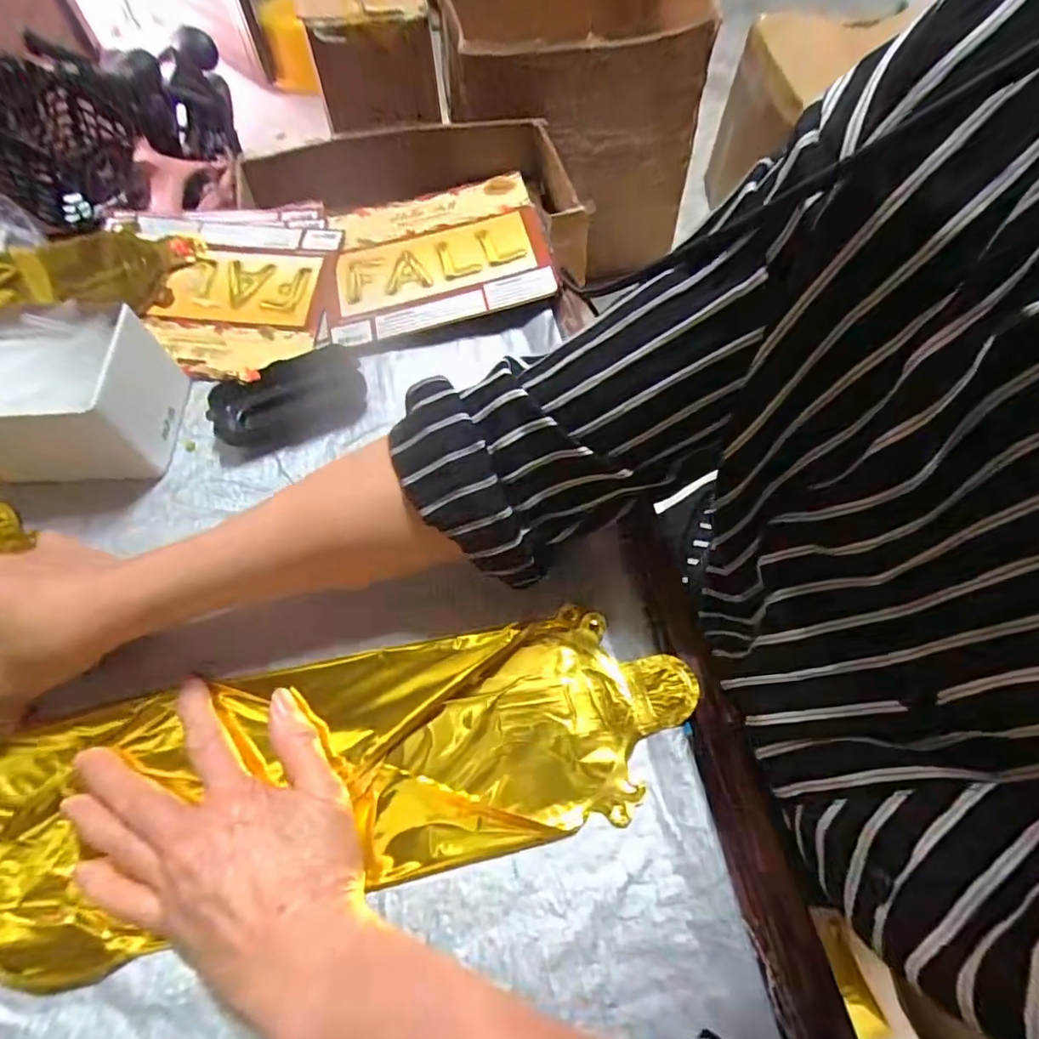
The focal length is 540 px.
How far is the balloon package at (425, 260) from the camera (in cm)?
47.0
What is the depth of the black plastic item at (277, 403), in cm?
41.4
